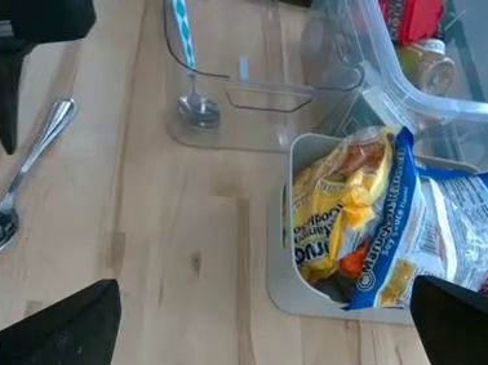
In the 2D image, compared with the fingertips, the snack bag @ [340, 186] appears higher.
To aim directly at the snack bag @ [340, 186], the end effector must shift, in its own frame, down.
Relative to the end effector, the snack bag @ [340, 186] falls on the right.
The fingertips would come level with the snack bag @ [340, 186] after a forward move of 0.206 meters.
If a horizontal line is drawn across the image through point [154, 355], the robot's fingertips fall above it.
